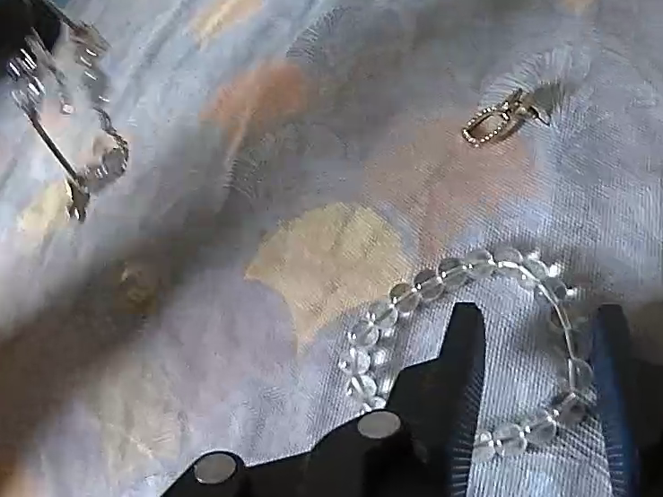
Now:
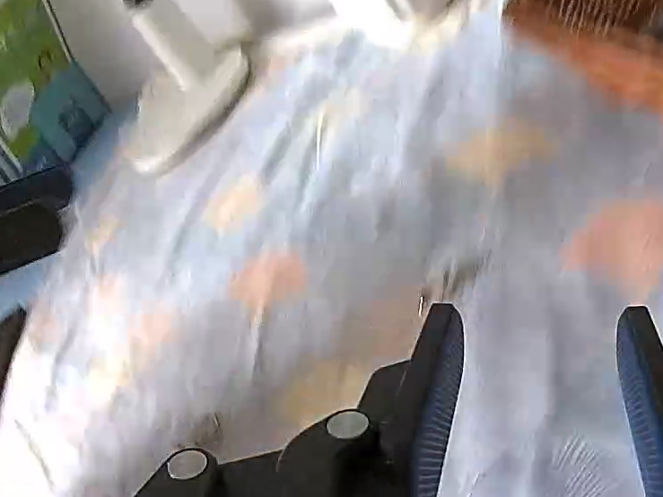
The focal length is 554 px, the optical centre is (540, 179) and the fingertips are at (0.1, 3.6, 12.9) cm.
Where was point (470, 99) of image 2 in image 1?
out of view
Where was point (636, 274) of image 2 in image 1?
out of view
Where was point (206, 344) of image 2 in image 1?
[166, 170]
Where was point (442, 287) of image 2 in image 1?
[503, 118]
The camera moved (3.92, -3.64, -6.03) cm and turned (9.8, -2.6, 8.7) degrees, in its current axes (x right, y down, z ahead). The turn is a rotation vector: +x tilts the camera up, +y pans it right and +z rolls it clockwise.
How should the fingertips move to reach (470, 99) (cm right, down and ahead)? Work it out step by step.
Match in image 1: out of view, so can't triangulate
Depth: about 33.0 cm
Right of the camera = (x - centre x) * depth / focal length = (470 - 540) * 33.0 / 554 = -4.2 cm
Down from the camera = (y - centre y) * depth / focal length = (99 - 179) * 33.0 / 554 = -4.8 cm
From the fingertips = (right, down, depth) - fingertips = (-4.2, -4.8, 33.0) - (0.1, 3.6, 12.9) = (-4.3, -8.4, 20.1) cm
Between the fingers? no
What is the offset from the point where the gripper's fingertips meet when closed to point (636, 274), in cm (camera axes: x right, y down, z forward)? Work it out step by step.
Match in image 1: out of view, so can't triangulate
Depth: about 21.7 cm
Right of the camera = (x - centre x) * depth / focal length = (636 - 540) * 21.7 / 554 = 3.8 cm
Down from the camera = (y - centre y) * depth / focal length = (274 - 179) * 21.7 / 554 = 3.7 cm
From the fingertips = (right, down, depth) - fingertips = (3.8, 3.7, 21.7) - (0.1, 3.6, 12.9) = (3.7, 0.1, 8.8) cm
Between the fingers? no
